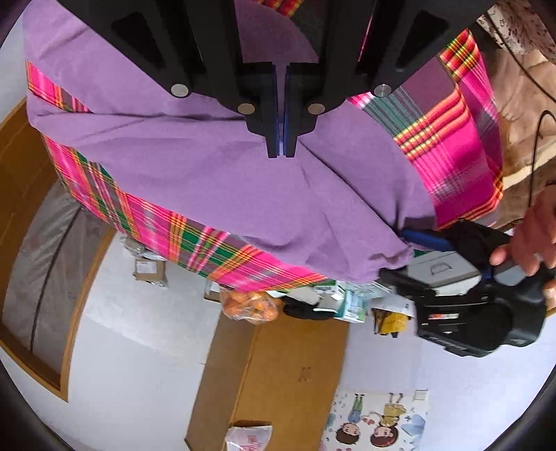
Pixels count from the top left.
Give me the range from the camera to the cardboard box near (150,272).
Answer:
112.4 cm
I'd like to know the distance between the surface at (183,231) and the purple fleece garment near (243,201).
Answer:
23.5 cm
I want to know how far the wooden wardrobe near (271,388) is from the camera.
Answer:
86.7 cm
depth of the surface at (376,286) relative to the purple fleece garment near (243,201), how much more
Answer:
55.4 cm
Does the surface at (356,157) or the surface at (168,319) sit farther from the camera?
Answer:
the surface at (168,319)
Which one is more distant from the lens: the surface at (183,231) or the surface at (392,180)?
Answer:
the surface at (183,231)
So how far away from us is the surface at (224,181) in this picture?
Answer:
18.9 cm
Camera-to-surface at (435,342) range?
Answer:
11.0 cm
